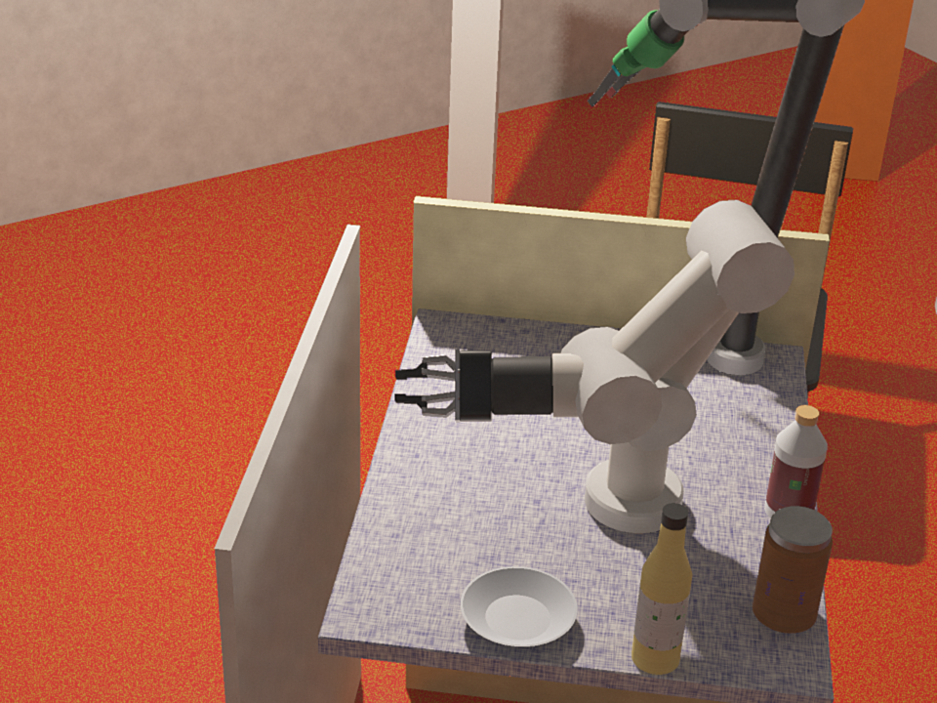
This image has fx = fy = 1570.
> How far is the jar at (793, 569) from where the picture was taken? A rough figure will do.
6 feet
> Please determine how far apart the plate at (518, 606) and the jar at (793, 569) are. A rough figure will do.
1 foot
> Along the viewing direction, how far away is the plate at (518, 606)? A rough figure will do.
7 feet
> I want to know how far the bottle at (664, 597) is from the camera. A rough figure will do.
6 feet
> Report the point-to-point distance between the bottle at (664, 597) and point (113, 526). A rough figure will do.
6 feet
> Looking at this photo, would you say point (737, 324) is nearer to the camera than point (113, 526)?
Yes
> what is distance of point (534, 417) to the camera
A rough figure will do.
8 feet
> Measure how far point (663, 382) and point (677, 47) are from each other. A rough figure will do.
2 feet
